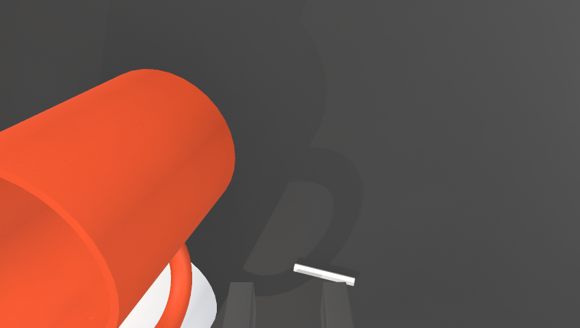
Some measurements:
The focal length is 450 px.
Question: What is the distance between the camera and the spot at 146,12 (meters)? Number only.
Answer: 0.186

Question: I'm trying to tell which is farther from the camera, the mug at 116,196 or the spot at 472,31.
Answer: spot at 472,31

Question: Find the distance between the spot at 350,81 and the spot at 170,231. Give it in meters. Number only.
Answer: 0.088

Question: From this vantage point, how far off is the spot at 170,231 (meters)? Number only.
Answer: 0.154

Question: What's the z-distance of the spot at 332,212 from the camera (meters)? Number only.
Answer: 0.206

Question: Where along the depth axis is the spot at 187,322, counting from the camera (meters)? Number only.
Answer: 0.224

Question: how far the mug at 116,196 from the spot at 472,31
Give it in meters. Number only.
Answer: 0.130

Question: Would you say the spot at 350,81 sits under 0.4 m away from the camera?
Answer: Yes

